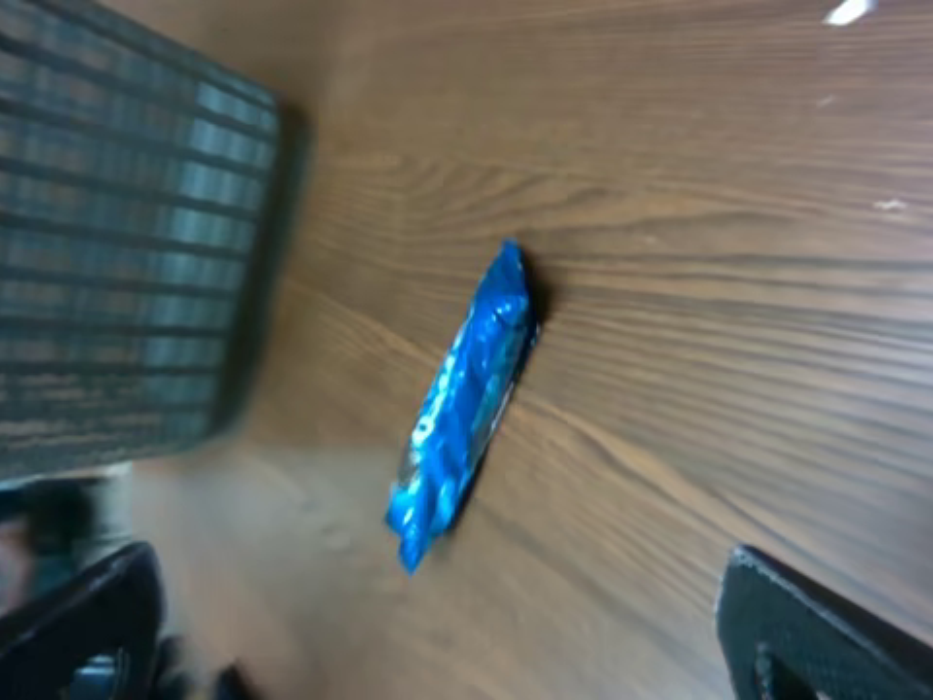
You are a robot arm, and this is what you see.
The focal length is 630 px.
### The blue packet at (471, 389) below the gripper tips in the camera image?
No.

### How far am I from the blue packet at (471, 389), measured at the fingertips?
Something like 24.9 centimetres.

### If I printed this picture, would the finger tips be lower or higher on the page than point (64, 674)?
In the picture, the finger tips appear higher than point (64, 674).

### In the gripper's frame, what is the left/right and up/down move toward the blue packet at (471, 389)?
Go 1.7 centimetres to the right and 9.2 centimetres down.

